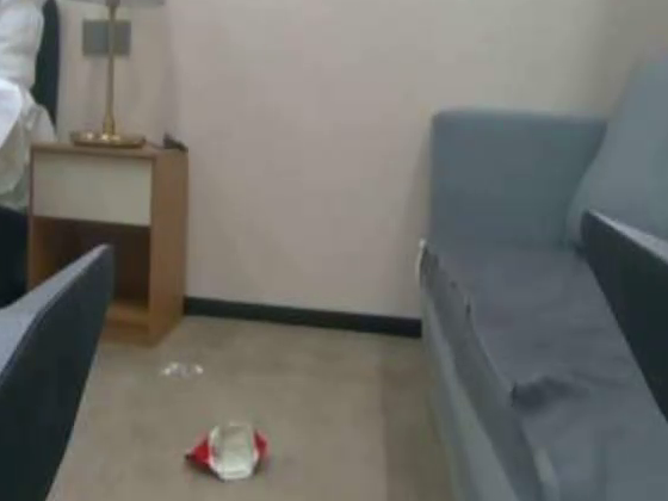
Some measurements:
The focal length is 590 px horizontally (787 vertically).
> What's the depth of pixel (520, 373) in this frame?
about 2.3 ft
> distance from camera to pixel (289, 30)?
about 6.4 ft
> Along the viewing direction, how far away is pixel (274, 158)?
about 6.6 ft
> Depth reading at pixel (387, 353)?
about 6.2 ft
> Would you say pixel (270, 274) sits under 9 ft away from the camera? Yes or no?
yes
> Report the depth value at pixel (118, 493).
about 3.5 ft
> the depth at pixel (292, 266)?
about 6.7 ft
